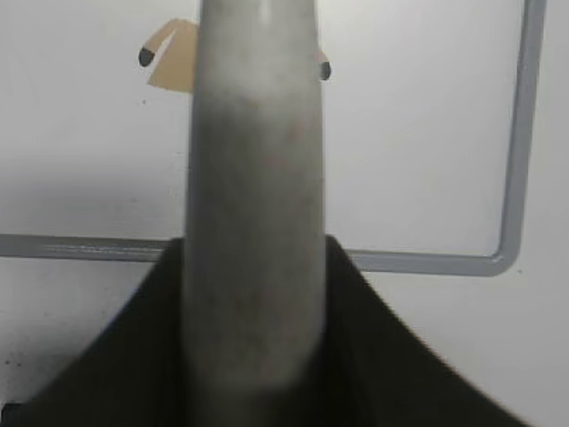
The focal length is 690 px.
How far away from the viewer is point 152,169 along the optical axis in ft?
0.80

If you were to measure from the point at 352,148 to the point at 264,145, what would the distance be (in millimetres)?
164

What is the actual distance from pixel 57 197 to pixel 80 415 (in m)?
0.18

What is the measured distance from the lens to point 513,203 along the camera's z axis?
0.26 metres

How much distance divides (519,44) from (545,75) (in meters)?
0.02

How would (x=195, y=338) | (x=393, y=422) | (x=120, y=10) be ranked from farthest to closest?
(x=120, y=10)
(x=195, y=338)
(x=393, y=422)

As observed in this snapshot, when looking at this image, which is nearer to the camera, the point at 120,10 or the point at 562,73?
the point at 120,10

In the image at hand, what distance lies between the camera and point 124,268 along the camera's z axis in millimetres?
255

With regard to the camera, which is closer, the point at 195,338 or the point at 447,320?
the point at 195,338

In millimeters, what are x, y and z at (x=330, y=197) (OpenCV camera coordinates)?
(16, -6, 250)

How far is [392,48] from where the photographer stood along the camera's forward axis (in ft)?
0.79

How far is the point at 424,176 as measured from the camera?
0.25 metres

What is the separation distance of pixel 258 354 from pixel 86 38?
6.81 inches

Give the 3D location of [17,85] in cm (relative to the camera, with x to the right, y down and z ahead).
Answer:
(-9.2, -4.4, 23.2)

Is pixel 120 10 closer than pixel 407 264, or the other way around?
pixel 120 10

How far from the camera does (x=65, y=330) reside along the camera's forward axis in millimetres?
258

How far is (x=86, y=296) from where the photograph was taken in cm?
25.6

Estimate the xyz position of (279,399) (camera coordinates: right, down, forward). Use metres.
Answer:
(-0.001, 0.024, 0.091)

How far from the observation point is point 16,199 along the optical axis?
24.1 centimetres

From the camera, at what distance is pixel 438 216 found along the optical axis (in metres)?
0.26

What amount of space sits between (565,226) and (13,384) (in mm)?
213

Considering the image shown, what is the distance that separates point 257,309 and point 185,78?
0.16 metres

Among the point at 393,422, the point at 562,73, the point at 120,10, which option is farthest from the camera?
the point at 562,73
